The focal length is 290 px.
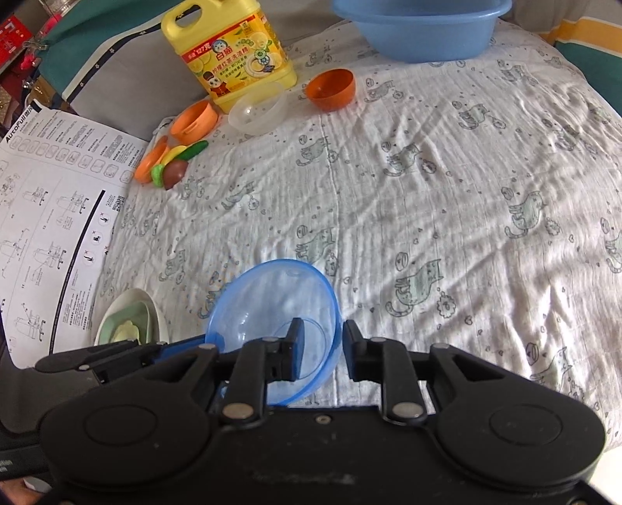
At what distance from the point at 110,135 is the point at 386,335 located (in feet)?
2.690

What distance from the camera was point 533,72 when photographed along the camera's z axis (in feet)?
0.824

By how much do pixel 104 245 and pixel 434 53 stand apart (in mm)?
675

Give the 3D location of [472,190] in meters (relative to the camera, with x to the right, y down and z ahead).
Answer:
(0.130, -0.058, 0.222)

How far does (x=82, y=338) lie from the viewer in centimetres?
38.4

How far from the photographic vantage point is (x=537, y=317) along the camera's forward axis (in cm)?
15.9

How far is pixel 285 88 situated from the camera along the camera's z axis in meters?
0.410

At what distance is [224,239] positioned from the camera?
30.8cm

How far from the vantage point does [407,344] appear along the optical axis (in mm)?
193

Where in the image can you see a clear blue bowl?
(271,310)

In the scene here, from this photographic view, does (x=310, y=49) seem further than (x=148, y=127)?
No

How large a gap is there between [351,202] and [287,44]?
1.350ft

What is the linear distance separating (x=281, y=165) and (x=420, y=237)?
0.191 m

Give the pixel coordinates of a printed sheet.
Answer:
[51,217]

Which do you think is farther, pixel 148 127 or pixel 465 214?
pixel 148 127

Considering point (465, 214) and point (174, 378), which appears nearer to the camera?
point (174, 378)

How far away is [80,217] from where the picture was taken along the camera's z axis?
0.458m

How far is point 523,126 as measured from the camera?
227mm

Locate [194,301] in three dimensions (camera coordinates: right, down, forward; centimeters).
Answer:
(-13.6, 4.8, 28.5)
